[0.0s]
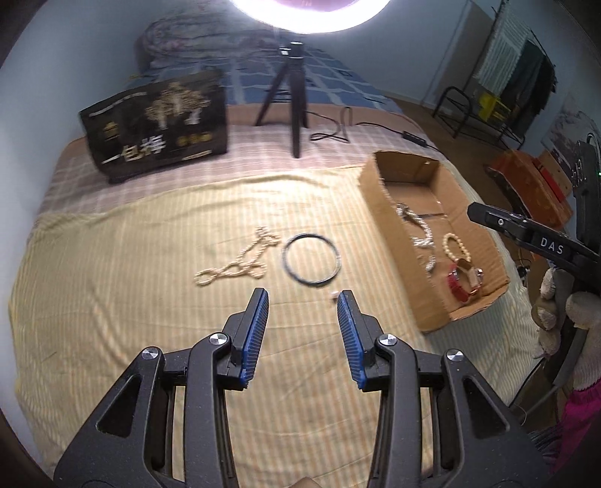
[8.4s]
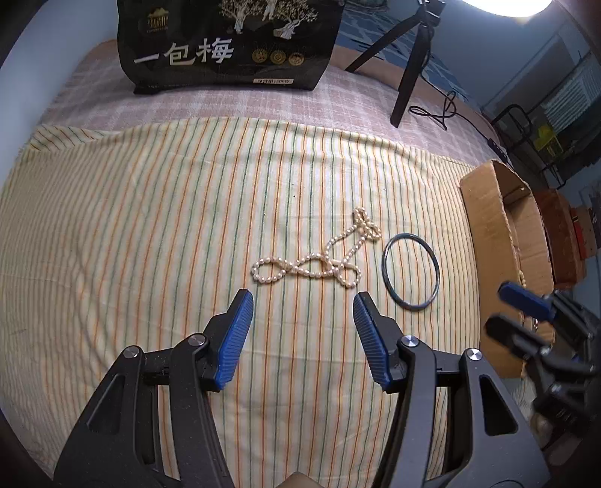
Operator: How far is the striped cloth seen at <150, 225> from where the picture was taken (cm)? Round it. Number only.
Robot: 15
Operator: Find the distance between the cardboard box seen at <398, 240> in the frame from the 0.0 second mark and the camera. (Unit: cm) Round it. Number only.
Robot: 27
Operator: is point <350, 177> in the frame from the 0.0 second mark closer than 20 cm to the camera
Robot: No
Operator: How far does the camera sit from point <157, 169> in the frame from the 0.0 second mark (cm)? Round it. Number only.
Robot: 32
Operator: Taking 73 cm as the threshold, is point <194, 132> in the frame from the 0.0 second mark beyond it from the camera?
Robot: No
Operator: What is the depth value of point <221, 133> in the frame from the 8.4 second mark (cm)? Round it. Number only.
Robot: 19
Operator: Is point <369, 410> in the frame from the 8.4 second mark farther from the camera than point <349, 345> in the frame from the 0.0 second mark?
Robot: Yes
